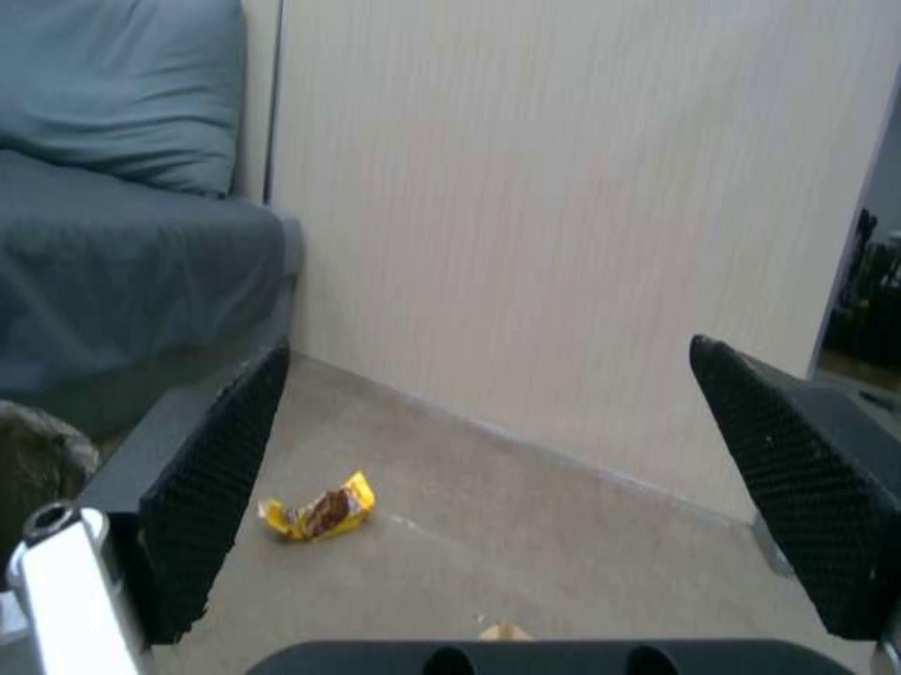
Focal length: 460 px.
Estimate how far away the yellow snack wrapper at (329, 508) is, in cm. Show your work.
Actual size ≈ 16.8 cm
Edge pixels: (271, 526), (373, 495)
Apparent size = √((373 - 271)² + (526 - 495)²) = 107 px
Depth = focal length × actual size / apparent size = 460 × 16.8 / 107 = 72.2 cm
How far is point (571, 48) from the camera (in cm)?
96.9
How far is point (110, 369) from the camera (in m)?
0.707
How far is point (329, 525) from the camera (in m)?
0.720
